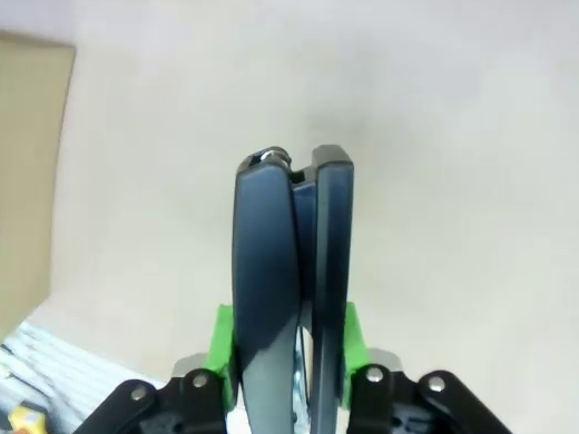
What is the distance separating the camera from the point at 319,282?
0.116 m

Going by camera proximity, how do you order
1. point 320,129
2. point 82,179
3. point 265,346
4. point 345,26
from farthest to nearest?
point 82,179 > point 320,129 > point 345,26 > point 265,346

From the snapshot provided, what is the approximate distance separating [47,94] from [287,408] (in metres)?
0.257

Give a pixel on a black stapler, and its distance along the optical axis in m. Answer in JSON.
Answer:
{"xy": [268, 274], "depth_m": 0.116}

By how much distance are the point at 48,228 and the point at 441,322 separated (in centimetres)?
34.2

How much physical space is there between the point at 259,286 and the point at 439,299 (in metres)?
0.226

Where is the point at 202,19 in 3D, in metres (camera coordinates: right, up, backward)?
(-0.056, 0.132, -0.240)

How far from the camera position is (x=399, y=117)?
0.254 meters

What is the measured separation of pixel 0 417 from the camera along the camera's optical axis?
66.0 centimetres

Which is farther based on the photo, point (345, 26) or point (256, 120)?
point (256, 120)

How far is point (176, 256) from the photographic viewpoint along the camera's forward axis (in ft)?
1.011

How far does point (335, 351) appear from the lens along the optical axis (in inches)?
4.81

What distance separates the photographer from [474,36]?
0.749ft

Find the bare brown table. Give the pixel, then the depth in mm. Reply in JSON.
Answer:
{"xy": [444, 175], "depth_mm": 265}

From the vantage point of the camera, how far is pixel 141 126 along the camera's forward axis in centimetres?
27.2

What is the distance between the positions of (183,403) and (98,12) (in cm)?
26.9

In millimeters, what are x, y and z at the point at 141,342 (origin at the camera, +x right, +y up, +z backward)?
(-137, -117, -346)

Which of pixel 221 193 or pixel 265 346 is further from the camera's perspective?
pixel 221 193

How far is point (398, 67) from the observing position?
24.2 cm
